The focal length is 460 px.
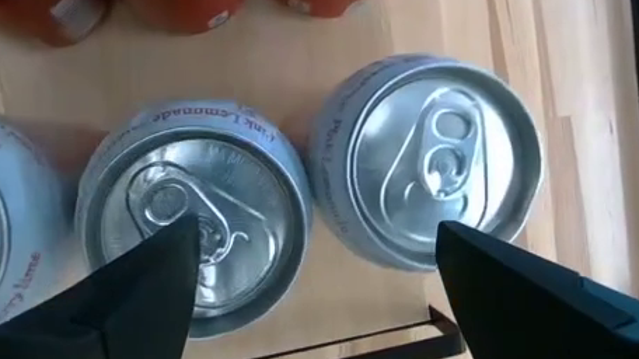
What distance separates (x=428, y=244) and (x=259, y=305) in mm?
47

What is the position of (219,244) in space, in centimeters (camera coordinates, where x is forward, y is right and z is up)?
(11.6, -2.6, -1.7)

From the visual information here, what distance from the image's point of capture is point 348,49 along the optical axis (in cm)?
23.5

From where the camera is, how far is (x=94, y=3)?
0.622ft

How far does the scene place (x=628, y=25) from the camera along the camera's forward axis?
1.414 feet

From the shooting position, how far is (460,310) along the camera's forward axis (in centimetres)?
10.0

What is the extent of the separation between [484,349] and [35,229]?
0.106 metres

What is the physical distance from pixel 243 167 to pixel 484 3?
1.202 feet

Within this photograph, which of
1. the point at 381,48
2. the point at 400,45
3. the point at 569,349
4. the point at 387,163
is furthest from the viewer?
the point at 400,45

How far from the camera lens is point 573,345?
0.068 metres

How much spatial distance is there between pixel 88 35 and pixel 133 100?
0.122 feet

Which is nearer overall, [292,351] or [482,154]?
[482,154]

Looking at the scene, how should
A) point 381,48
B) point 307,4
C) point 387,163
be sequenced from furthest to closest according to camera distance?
1. point 381,48
2. point 307,4
3. point 387,163

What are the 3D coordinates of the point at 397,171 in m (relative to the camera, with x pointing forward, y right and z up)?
(0.120, 0.020, 0.002)

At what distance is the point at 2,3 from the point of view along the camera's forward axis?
0.142 m

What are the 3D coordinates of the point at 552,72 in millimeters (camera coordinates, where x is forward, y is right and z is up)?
(421, 210, 97)

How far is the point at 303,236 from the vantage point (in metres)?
0.121

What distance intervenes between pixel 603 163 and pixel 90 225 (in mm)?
457

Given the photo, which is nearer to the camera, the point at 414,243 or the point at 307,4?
the point at 414,243

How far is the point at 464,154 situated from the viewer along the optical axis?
123mm

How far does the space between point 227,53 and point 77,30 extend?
0.069 m

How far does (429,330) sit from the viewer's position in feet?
0.844
